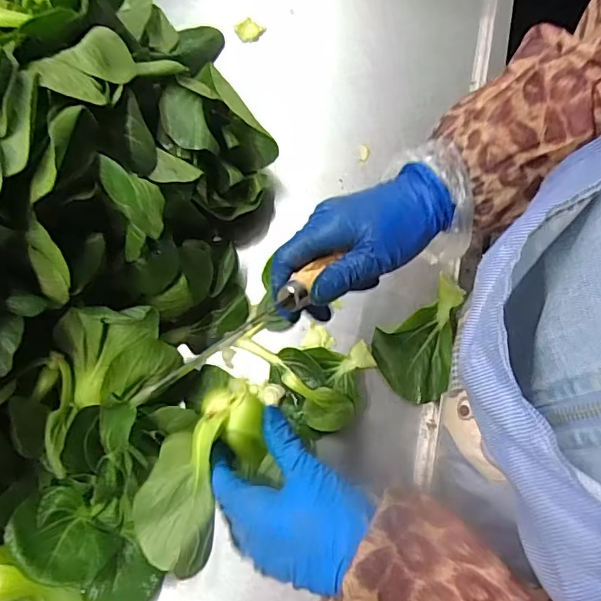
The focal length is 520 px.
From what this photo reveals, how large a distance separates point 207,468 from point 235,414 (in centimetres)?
3.6

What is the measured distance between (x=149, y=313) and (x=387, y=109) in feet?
1.061

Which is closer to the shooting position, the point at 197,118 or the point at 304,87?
the point at 197,118

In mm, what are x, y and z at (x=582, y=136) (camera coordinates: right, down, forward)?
(176, -102, 326)

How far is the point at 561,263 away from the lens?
224 mm

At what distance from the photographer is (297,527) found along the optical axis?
0.941 ft

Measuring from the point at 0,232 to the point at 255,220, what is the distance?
23.4 cm

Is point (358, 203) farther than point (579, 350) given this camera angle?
Yes

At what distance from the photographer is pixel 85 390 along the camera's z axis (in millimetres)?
412

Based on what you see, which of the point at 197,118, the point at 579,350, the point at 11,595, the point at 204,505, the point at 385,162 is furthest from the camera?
the point at 385,162

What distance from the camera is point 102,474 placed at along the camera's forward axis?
0.380 meters

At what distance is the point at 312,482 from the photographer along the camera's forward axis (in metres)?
0.302

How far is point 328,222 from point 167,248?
14.5 centimetres

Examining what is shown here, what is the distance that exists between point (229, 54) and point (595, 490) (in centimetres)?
53.4

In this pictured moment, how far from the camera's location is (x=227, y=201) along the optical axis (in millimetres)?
468

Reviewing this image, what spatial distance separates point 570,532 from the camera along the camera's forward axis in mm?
196

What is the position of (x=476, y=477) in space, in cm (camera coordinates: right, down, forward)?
(12.0, 12.0, 35.5)

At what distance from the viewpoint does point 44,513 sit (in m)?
0.375

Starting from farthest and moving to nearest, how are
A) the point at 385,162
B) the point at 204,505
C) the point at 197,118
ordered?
the point at 385,162
the point at 197,118
the point at 204,505

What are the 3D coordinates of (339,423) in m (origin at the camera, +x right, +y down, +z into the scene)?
(0.033, 0.105, 0.445)

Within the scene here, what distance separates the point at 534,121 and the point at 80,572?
412 millimetres

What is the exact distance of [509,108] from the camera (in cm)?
32.5
